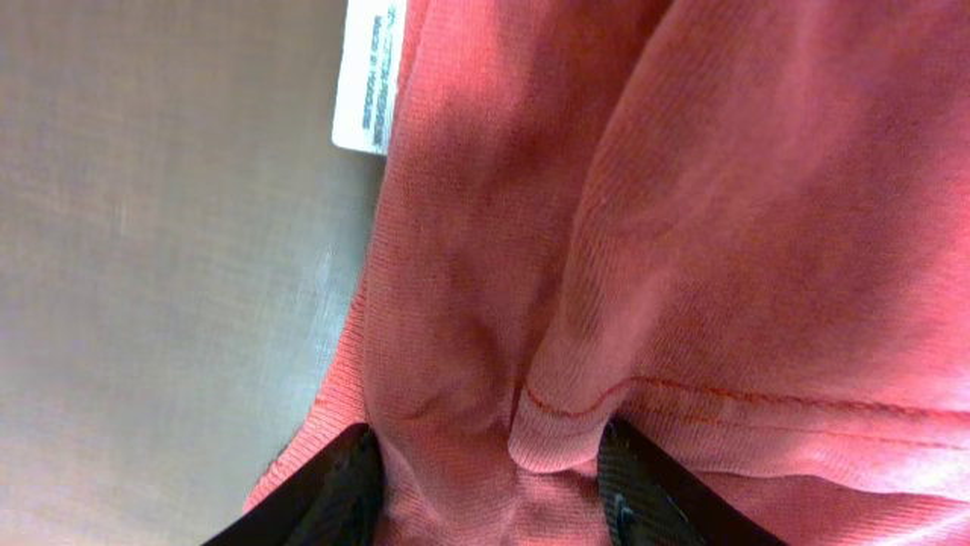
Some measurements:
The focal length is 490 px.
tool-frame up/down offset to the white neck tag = up by 6.6 centimeters
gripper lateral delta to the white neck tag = left by 1.9 centimeters
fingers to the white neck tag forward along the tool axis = 1.6 centimeters
